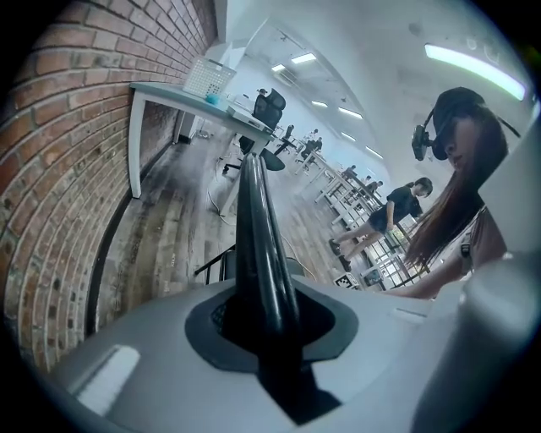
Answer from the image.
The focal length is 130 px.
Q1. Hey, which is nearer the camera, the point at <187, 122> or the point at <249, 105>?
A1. point at <187, 122>

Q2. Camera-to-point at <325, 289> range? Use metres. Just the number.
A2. 0.08

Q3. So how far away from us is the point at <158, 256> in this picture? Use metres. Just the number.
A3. 0.58

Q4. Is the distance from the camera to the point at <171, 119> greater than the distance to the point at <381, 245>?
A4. No.

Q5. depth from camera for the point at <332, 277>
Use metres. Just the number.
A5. 1.32

